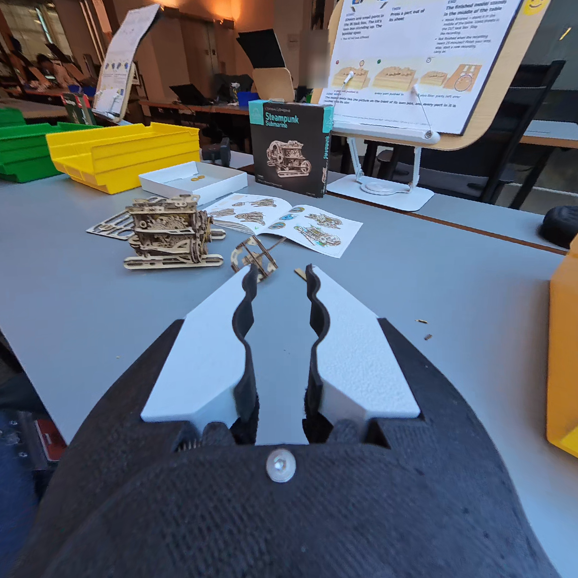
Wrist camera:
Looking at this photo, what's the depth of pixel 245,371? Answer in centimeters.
That's 7.4 cm.
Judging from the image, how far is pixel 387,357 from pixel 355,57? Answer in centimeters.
It's about 62.4 cm.
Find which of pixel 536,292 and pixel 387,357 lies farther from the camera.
Pixel 536,292.
